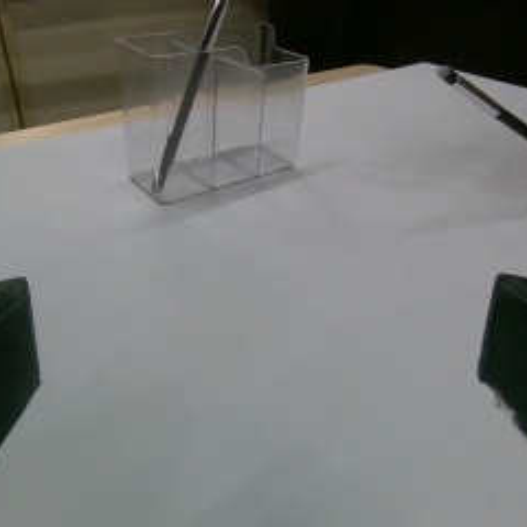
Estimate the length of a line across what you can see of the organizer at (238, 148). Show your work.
True size ~ 13.1 cm
Edge pixels: (123, 121), (301, 105)
Size in pixels = sqrt((301 - 123)**2 + (121 - 105)**2) = 179 px
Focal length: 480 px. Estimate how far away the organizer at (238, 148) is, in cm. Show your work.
Depth = focal length * true size / size in pixels = 480 * 13.1 / 179 = 35.1 cm
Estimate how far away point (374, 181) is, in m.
0.375
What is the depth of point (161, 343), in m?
0.231
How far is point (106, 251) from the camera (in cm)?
29.3
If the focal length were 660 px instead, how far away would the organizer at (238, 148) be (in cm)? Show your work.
Depth = focal length * true size / size in pixels = 660 * 13.1 / 179 = 48.3 cm
